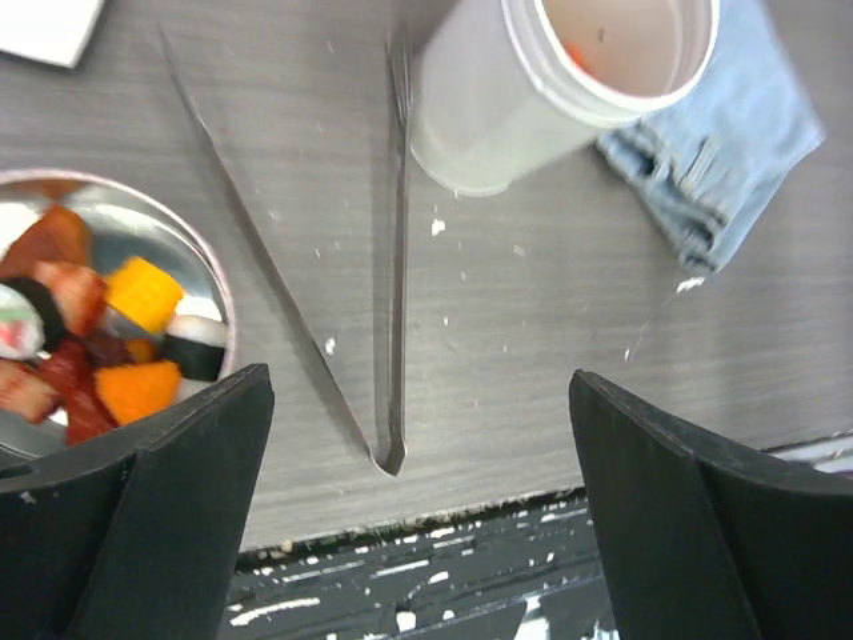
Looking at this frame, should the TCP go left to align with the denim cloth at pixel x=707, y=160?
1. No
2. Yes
1
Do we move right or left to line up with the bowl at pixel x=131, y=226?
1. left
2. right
1
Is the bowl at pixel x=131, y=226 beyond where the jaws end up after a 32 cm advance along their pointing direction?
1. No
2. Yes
1
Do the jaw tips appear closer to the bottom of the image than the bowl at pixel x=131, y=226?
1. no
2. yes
2
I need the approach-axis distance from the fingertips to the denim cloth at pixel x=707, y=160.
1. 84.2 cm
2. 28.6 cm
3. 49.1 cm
2
